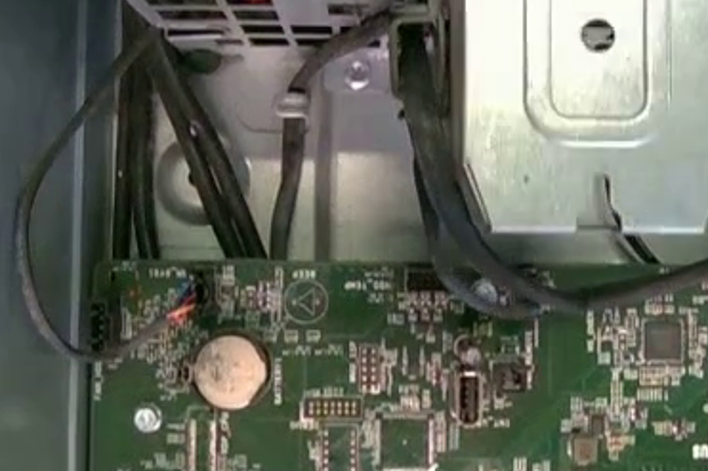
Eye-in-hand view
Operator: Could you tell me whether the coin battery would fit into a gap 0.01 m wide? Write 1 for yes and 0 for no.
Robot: 0
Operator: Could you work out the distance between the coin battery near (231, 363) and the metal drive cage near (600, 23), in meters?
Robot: 0.131
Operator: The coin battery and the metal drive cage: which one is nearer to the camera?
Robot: metal drive cage
